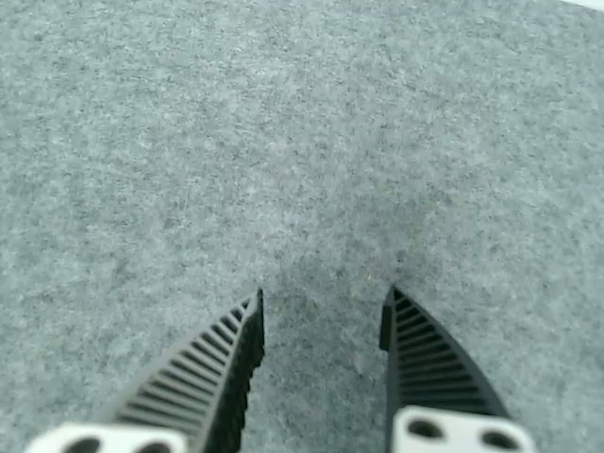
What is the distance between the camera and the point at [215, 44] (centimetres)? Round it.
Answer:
About 20 cm
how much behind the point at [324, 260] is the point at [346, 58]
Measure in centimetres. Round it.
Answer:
About 3 cm
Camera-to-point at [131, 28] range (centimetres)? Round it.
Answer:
About 20 cm
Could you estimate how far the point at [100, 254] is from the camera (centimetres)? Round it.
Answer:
About 18 cm
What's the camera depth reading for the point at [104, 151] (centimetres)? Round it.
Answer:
About 18 cm
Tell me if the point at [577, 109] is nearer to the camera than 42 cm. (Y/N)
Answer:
Y
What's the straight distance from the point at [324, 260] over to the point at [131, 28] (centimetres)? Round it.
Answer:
About 14 cm
